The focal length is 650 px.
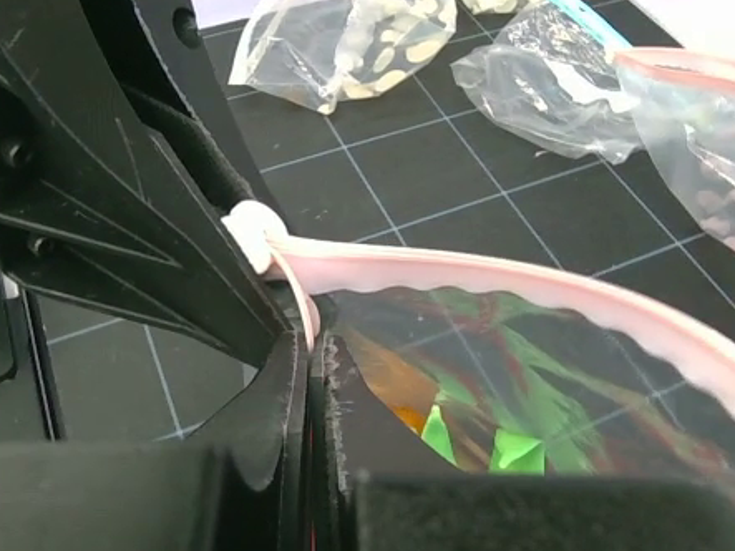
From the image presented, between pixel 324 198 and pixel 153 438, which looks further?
pixel 324 198

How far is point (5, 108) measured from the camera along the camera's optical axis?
129 millimetres

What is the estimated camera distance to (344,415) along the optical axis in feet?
0.30

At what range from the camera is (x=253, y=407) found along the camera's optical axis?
94mm

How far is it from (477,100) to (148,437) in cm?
42.2

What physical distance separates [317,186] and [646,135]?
0.930 feet

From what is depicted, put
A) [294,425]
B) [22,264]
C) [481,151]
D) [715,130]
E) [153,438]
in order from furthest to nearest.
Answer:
[481,151], [715,130], [153,438], [22,264], [294,425]

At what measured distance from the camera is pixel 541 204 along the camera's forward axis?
1.893ft

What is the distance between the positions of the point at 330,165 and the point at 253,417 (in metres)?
0.51

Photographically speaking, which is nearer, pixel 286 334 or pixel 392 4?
pixel 286 334

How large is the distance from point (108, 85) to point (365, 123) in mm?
508

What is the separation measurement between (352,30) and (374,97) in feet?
0.22

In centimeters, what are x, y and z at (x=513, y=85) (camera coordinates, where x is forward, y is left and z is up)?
(64.3, -14.2, 18.6)

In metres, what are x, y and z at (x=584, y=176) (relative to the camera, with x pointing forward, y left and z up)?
(0.600, -0.196, 0.089)

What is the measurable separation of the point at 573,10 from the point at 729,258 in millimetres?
298

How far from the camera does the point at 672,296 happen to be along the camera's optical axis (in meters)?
0.53

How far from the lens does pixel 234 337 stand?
15.9 cm

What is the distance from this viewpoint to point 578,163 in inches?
23.98

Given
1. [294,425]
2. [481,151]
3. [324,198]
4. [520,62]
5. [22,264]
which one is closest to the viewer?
[294,425]

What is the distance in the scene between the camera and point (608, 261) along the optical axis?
54.8 centimetres

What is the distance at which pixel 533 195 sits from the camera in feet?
1.91

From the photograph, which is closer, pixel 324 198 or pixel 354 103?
pixel 324 198

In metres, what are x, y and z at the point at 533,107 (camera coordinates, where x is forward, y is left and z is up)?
(0.629, -0.157, 0.161)
